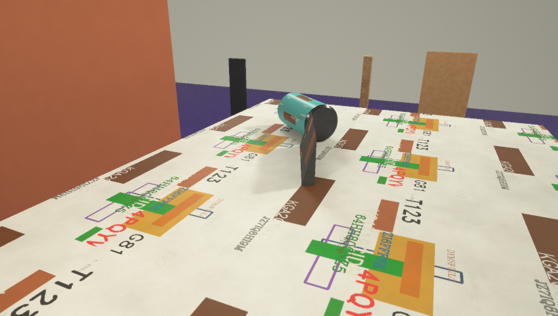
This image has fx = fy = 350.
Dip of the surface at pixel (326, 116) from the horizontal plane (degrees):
90
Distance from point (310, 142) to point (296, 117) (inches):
5.8
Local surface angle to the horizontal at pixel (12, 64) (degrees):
90
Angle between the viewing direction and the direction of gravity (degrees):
69
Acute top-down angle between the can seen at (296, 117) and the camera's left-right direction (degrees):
66
